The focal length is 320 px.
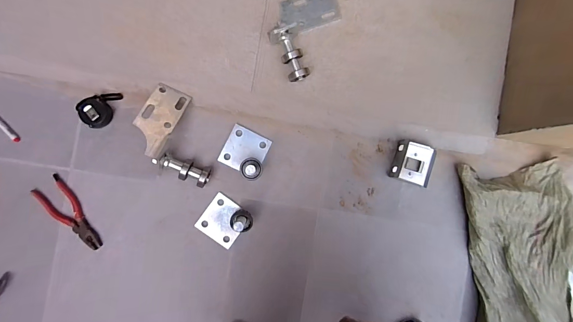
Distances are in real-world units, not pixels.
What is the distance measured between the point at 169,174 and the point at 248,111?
23.2 cm

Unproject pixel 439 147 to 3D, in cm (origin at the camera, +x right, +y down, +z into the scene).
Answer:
(37.6, -3.4, 78.8)

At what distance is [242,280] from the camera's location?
766 mm

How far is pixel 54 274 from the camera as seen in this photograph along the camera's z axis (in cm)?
72.2

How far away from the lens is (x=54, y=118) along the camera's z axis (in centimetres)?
73.8

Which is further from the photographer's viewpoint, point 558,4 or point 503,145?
point 503,145

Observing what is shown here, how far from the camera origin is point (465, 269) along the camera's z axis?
31.39 inches

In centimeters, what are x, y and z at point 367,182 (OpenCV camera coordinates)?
(20.1, 5.3, 79.4)

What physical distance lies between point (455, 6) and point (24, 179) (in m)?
1.074

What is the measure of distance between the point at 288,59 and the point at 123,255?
1.909 feet

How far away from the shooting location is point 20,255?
713 millimetres

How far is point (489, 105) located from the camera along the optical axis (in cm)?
77.2

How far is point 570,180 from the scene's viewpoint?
2.706 ft

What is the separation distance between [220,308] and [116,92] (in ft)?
1.821

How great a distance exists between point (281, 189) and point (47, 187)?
1.734ft

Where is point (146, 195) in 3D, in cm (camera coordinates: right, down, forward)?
(-32.4, 7.9, 75.0)

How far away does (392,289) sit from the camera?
0.779m

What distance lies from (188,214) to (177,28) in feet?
1.393

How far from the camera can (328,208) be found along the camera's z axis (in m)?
0.790
